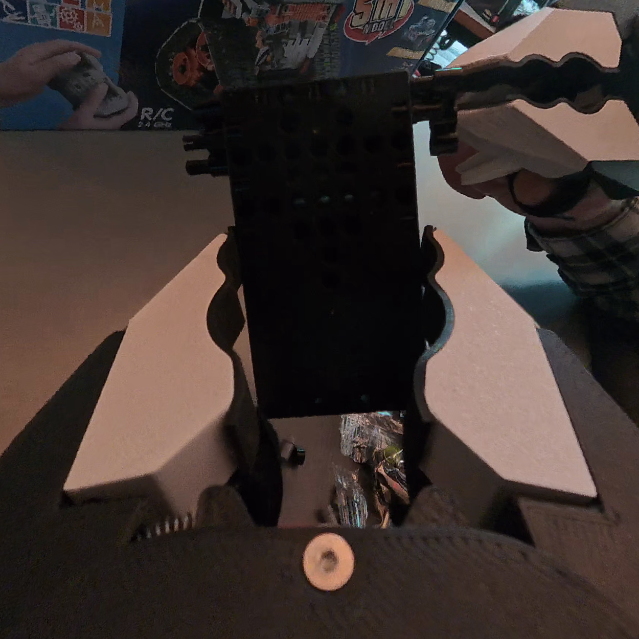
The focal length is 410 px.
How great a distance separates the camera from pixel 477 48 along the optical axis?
5.14 inches

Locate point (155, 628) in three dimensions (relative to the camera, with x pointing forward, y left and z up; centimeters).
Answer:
(4.9, 1.7, -3.2)

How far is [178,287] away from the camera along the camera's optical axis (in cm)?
10.4

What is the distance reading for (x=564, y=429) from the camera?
0.230 feet

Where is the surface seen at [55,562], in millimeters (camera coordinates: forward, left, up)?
(58, 33, -30)

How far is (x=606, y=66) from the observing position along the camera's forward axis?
15.1 centimetres

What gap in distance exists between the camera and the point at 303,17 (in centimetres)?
24.7

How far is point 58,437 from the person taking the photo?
0.235 feet

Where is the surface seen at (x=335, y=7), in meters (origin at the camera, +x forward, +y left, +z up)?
(0.250, -0.011, 0.209)

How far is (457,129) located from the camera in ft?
0.43

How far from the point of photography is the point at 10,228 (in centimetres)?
20.1

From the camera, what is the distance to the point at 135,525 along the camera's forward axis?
0.202 feet
